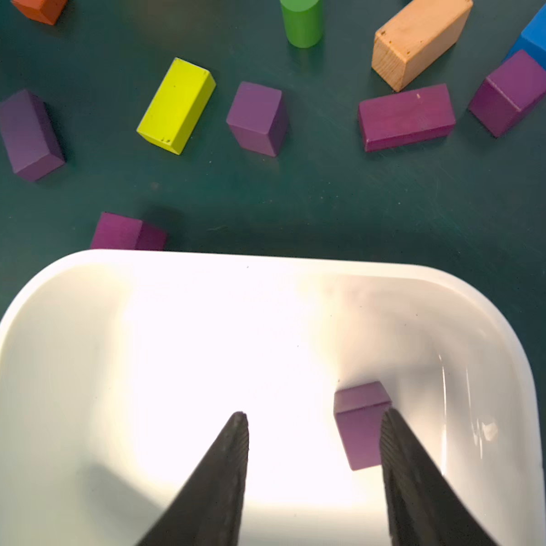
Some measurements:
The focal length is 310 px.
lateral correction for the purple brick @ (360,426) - right
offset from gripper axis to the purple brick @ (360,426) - right 2.6cm, down 5.5cm
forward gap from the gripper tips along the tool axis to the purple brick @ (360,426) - 4.4cm
